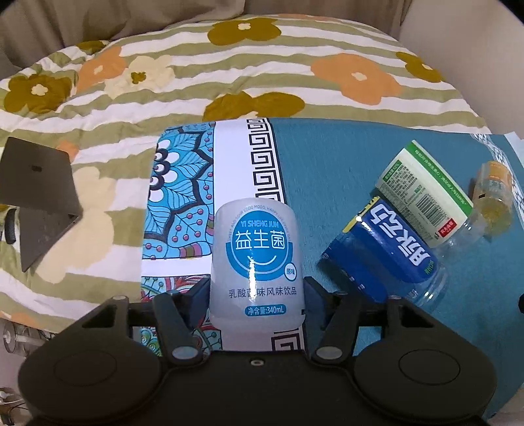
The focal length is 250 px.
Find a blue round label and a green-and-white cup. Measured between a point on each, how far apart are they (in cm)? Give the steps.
Blue round label: at (256, 261), depth ≈ 12.6 cm
Green-and-white cup: at (429, 200), depth ≈ 16.3 cm
Offset across the image ≈ 14.6 cm
Depth offset = 16.3 - 12.6 = 3.7 cm
Total distance = sqrt(offset across the image^2 + depth offset^2) = sqrt(14.6^2 + 3.7^2) = 15.1 cm
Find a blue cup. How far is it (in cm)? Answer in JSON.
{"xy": [389, 248], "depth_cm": 13.7}
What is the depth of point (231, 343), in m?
0.171
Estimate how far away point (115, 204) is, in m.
0.427
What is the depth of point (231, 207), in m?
0.141
